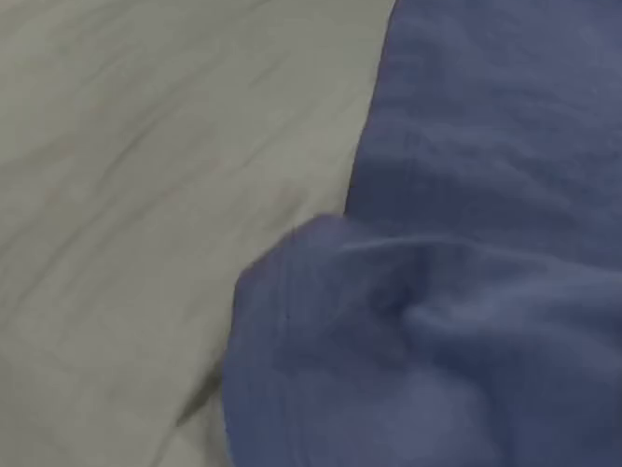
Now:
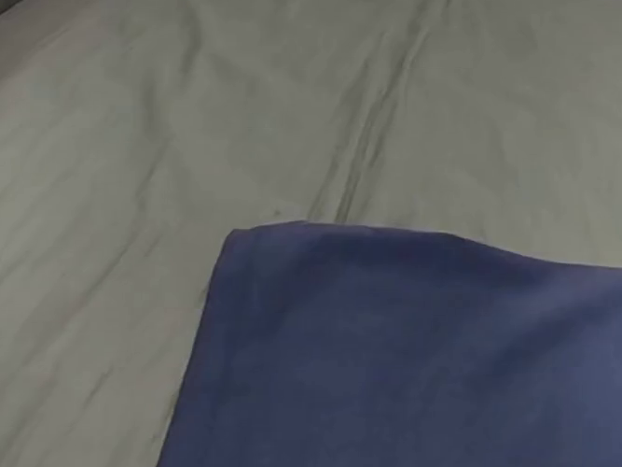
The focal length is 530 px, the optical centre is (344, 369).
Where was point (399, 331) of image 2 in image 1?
[588, 81]
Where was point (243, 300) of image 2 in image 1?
[432, 28]
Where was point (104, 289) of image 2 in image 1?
[276, 4]
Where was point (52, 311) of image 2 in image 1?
[215, 15]
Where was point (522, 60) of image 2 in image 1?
out of view
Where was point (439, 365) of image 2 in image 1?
out of view
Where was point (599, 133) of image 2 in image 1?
out of view
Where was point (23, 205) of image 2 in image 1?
out of view
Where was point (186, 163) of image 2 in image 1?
out of view
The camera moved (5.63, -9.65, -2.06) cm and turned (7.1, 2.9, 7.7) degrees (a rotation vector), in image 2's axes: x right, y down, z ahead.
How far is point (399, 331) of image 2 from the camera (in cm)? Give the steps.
Match in image 1: (588, 81)
Lens distortion: too large to triangulate
Depth by eye ≈ 23.6 cm
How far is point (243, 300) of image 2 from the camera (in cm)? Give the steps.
Match in image 1: (432, 28)
Lens distortion: too large to triangulate
Depth by eye ≈ 24.3 cm
